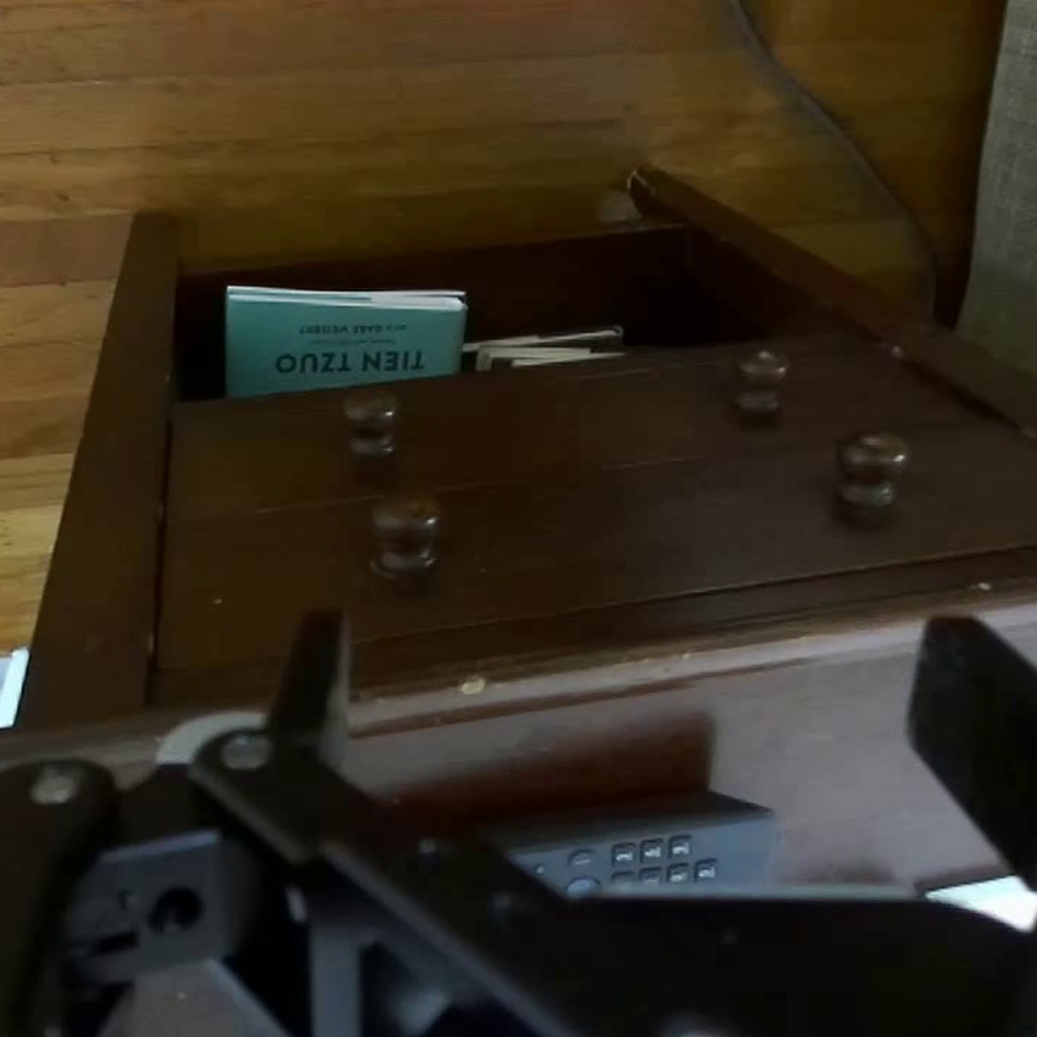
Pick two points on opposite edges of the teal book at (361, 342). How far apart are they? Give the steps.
True span ≈ 16.3 cm
Edges: (223, 342), (463, 342)
Apparent span = 463 - 223 = 240 px
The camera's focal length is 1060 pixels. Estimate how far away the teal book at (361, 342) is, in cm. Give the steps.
Depth = focal length · true span / apparent span = 1060 · 16.3 / 240 = 72.0 cm
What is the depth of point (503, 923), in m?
0.083
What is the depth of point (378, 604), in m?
0.375
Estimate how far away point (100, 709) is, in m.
0.310
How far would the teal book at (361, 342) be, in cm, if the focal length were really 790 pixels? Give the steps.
Depth = focal length · true span / apparent span = 790 · 16.3 / 240 = 53.7 cm
